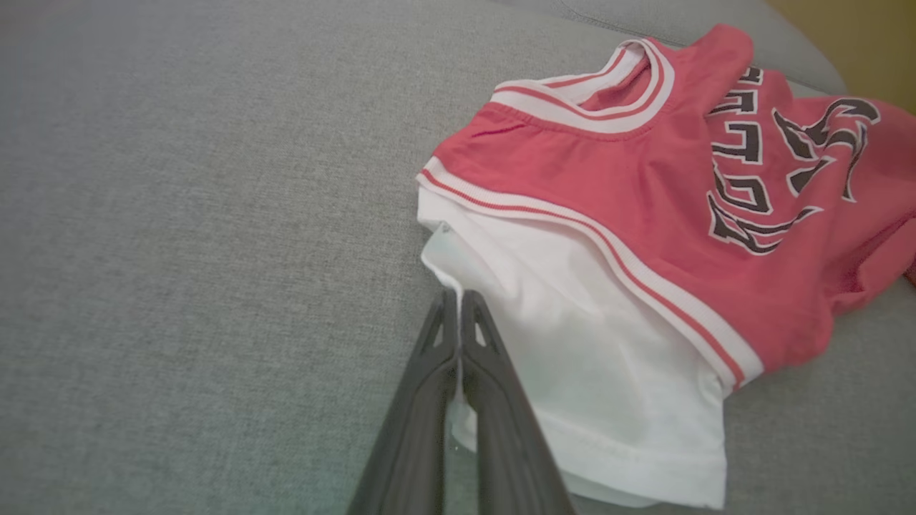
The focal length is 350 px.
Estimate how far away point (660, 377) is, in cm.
12.8
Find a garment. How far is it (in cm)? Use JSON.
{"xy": [669, 208], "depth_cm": 16.4}
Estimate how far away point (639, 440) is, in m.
0.12
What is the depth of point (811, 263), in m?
0.14
